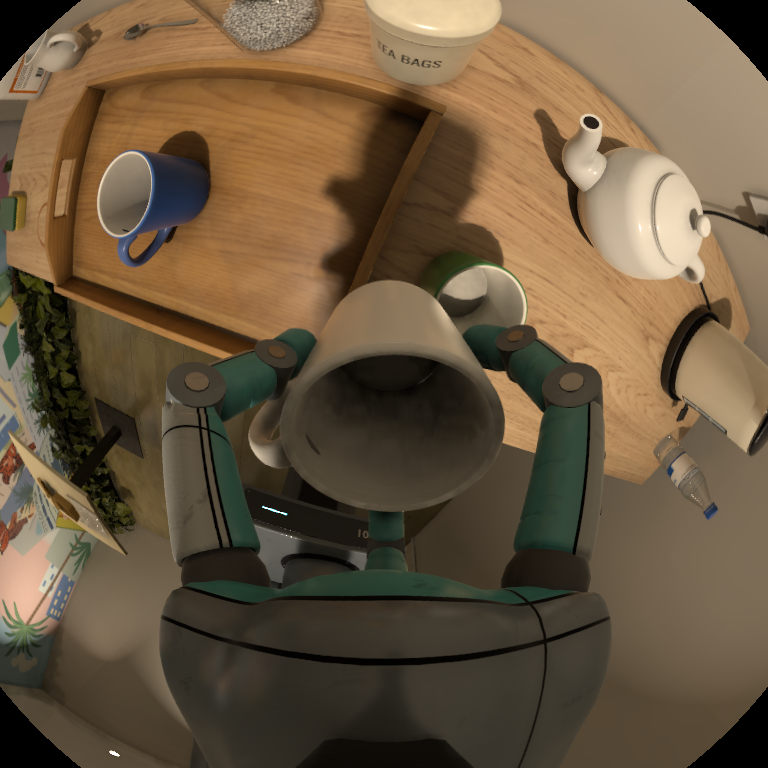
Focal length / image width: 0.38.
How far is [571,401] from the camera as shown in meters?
0.065

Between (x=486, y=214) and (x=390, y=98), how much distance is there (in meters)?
0.149

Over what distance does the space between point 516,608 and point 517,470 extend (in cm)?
155.0

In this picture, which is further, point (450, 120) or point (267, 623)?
point (450, 120)

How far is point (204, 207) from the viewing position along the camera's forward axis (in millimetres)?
232

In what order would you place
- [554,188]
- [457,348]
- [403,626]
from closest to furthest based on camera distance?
[403,626] < [457,348] < [554,188]

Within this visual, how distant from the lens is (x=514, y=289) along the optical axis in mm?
214

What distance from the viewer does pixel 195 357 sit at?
128.6 cm

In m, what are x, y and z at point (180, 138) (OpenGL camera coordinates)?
(-0.220, 0.265, -0.183)

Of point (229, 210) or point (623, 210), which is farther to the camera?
point (229, 210)

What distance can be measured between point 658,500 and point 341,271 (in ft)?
3.583

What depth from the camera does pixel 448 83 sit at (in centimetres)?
17.6

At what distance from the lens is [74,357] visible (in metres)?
1.179

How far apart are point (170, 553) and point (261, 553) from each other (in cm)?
341.3

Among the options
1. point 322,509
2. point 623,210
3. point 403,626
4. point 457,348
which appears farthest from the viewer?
point 322,509

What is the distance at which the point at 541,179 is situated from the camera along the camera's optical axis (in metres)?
0.226

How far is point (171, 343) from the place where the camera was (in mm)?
1240

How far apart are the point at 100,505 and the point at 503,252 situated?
3837 mm

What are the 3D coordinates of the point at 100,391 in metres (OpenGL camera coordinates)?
(-2.008, -0.053, -1.400)

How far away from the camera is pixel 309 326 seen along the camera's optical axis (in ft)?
1.016

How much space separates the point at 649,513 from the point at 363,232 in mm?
1106

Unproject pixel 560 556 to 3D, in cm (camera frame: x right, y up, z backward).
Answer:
(3.3, -3.2, -4.1)

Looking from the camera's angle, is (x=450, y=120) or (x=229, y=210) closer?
(x=450, y=120)
